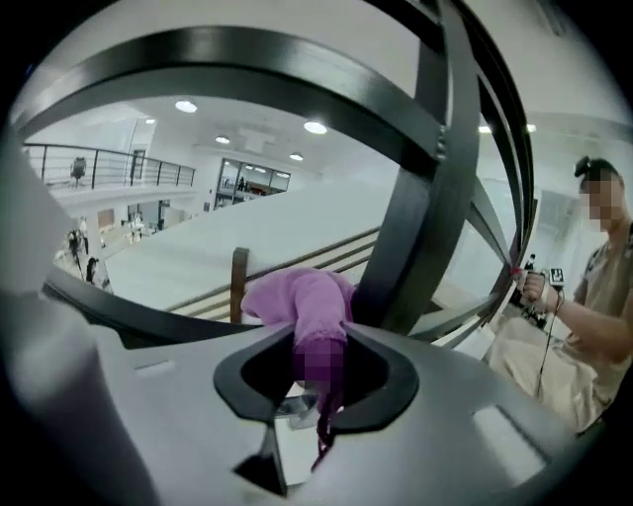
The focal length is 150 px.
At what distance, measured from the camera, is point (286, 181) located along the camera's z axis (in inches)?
281.01

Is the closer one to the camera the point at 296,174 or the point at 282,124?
the point at 282,124

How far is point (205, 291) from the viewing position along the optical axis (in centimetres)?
145.2

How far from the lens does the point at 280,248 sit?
155.3 centimetres

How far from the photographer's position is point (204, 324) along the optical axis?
0.254 metres

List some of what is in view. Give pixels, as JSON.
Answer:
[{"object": "cloth", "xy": [302, 301]}, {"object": "black post", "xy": [426, 198]}, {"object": "handrail", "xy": [247, 69]}]

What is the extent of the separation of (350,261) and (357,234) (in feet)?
1.104

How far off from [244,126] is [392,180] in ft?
19.987

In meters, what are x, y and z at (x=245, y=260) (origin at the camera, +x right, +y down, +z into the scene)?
(-0.768, 0.137, 1.434)

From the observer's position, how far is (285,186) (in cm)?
720.4

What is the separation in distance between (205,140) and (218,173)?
1631mm

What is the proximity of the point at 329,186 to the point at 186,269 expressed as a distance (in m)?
1.852

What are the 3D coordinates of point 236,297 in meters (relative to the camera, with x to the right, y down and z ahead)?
(-0.934, 0.568, 1.490)

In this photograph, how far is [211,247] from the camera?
1.370 metres

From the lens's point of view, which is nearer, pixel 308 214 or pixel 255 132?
pixel 308 214

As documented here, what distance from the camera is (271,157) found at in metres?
5.832

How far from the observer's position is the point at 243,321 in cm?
161.6
